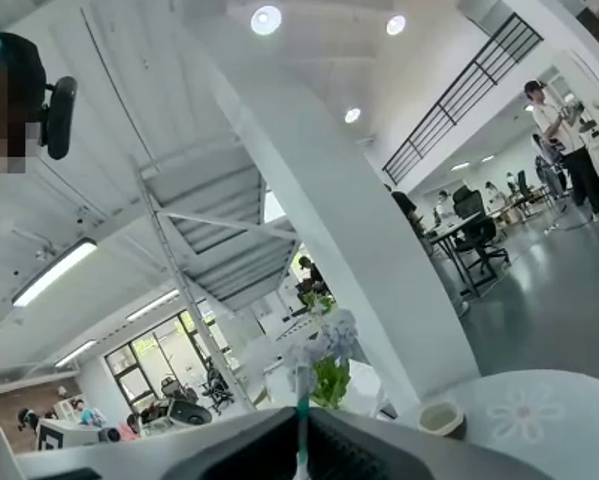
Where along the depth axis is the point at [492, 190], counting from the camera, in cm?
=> It's about 408.6 centimetres away.
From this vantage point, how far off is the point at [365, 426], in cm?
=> That's 6.7 centimetres.
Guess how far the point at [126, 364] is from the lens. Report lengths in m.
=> Roughly 3.426 metres.
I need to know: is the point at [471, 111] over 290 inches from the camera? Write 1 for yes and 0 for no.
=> 0
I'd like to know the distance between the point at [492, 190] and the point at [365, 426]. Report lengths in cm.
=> Roughly 588.1 centimetres.
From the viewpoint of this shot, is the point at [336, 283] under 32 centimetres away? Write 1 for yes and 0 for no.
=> 0
